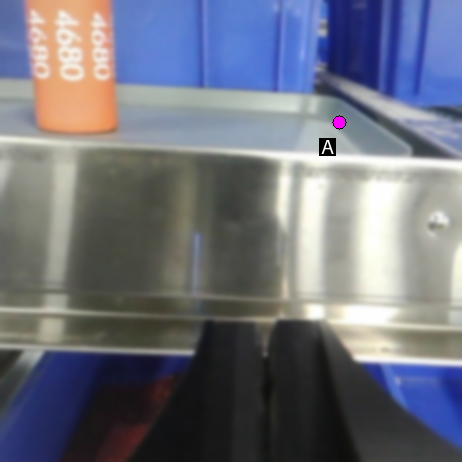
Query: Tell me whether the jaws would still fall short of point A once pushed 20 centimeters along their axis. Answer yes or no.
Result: Yes
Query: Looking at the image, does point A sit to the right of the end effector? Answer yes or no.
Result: Yes
